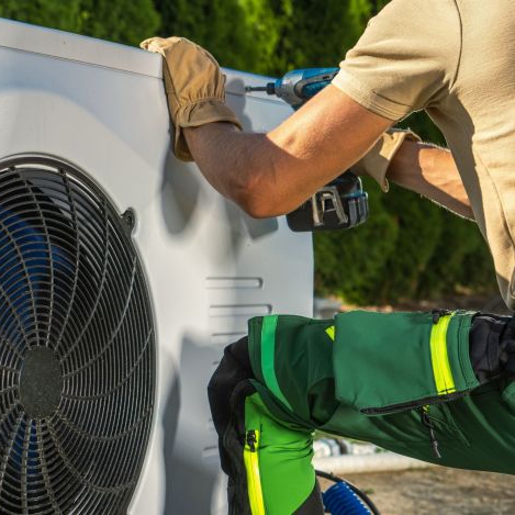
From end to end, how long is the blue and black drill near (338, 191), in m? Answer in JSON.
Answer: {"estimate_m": 0.24}
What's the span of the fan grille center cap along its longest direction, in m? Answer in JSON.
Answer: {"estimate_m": 0.09}
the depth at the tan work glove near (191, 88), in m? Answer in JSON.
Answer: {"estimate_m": 2.25}
